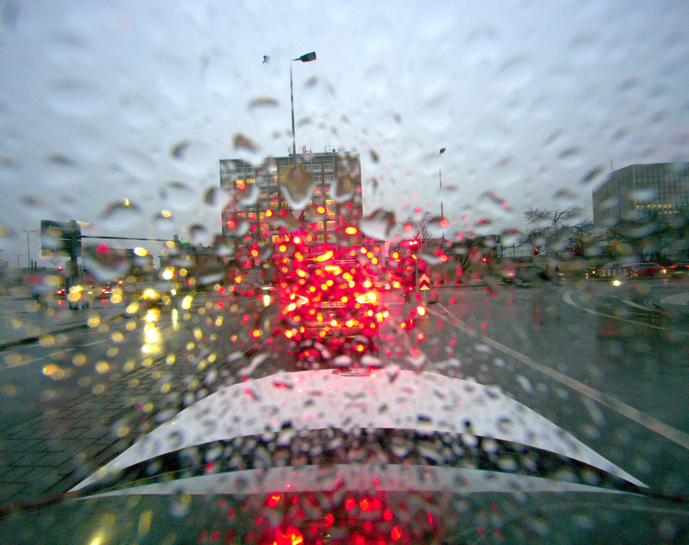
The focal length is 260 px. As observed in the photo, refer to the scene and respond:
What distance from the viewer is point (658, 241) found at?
53168mm

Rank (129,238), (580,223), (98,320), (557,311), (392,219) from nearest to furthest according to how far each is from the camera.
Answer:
(557,311) < (98,320) < (392,219) < (129,238) < (580,223)

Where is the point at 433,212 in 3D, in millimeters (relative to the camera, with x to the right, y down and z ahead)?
(4955, -3373, 15124)

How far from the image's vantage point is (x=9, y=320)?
522 inches

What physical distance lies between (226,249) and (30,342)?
76.5 m

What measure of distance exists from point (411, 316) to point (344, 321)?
816cm

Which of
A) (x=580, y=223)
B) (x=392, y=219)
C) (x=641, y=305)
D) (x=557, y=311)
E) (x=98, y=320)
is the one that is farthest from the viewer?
(x=580, y=223)

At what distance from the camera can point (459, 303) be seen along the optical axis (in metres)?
11.9

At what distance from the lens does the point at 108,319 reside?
1122 cm

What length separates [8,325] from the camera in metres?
11.4

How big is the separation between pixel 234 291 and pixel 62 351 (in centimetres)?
2006

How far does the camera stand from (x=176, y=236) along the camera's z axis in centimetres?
2584

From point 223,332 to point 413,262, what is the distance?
902 cm

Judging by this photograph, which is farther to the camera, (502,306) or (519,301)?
(519,301)

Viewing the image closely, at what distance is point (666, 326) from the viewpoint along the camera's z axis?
6.25 m

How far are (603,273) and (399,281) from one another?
21538 mm

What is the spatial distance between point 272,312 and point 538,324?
8182mm

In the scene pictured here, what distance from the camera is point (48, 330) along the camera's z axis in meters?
8.79

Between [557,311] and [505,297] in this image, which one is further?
[505,297]

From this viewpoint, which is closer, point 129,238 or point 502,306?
point 502,306

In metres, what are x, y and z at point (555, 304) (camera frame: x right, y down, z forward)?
(8.29, 1.34, 10.39)

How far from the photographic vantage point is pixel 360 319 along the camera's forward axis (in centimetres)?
482

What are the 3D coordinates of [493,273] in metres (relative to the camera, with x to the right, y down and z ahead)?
(27.07, 0.39, 48.33)
